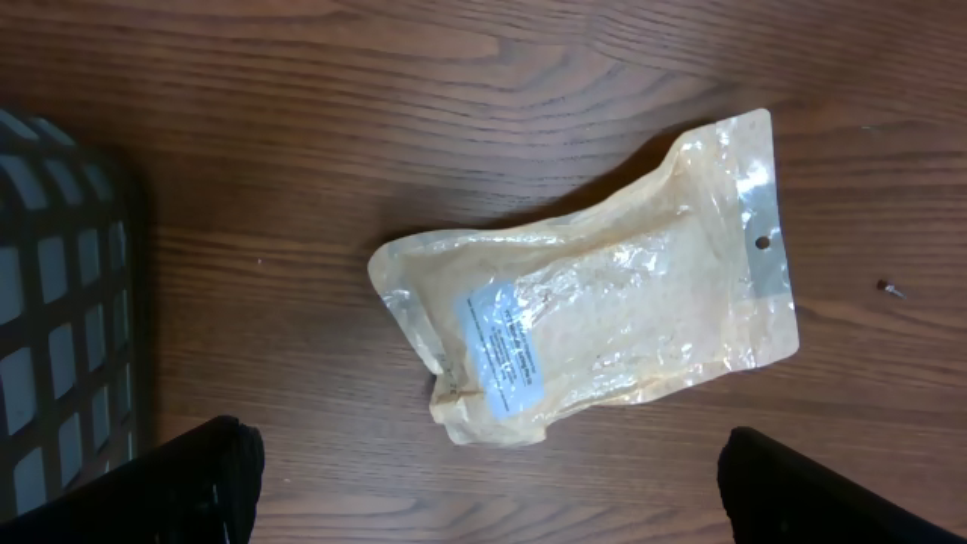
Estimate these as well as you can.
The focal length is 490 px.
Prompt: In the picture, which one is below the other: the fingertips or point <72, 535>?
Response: point <72, 535>

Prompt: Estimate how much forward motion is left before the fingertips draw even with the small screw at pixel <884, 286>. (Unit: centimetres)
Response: 21.8 cm

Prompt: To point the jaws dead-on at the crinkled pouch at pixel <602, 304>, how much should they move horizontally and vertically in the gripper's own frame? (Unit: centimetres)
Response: right: 6.4 cm, then down: 6.1 cm

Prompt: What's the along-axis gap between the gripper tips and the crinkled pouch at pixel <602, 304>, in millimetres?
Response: 162 mm

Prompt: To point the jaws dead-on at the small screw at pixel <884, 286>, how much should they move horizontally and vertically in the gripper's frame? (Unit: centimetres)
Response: right: 26.8 cm, then down: 7.9 cm

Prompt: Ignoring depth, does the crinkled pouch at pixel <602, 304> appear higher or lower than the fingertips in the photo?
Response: higher

